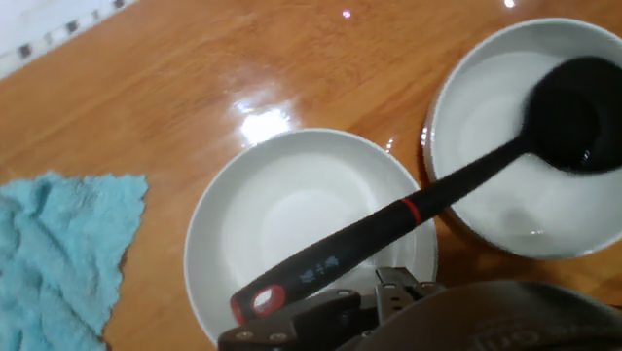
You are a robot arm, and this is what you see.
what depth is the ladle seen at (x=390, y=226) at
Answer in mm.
278 mm

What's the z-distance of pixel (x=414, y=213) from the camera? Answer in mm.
286 mm

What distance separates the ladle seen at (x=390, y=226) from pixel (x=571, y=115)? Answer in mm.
206 mm

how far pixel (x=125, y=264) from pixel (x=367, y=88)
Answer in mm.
269 mm

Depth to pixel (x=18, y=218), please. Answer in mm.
382 mm

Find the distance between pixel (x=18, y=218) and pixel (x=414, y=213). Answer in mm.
332 mm

